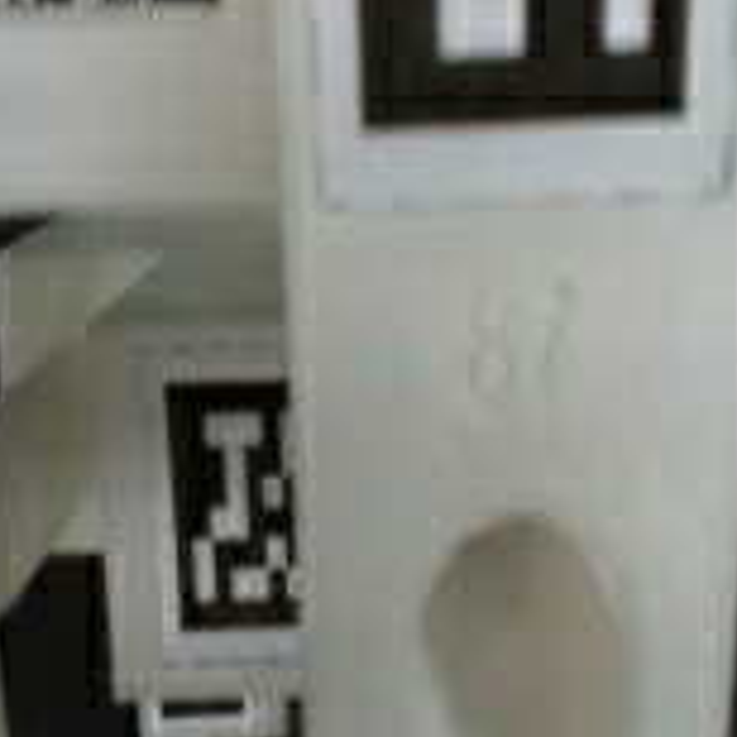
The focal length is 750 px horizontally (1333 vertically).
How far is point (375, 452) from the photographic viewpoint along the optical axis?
0.057m

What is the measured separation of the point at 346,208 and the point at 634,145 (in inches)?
0.81

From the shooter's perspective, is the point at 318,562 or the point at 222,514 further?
the point at 222,514

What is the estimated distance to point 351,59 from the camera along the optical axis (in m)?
0.053

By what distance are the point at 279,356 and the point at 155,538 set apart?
0.024 meters

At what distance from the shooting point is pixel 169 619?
11.4 centimetres

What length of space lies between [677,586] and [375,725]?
0.081 ft

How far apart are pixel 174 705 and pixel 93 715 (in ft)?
0.153

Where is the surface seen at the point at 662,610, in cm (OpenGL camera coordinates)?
(2.3, -1.1, -5.7)

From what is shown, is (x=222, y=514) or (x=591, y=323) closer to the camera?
(x=591, y=323)

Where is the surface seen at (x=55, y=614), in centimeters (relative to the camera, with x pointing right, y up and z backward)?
(-8.8, -3.9, -22.2)

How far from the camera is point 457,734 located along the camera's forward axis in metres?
0.061

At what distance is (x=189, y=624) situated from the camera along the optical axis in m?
0.114

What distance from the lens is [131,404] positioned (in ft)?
0.361

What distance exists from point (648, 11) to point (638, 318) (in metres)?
0.012

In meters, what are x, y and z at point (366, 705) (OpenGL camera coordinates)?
(0.000, -0.015, -0.061)

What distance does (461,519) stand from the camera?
0.057 meters

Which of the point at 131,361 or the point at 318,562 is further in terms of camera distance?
the point at 131,361

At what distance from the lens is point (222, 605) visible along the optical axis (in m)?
0.113

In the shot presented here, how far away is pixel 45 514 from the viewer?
0.118 m

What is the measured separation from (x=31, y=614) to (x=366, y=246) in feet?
0.648
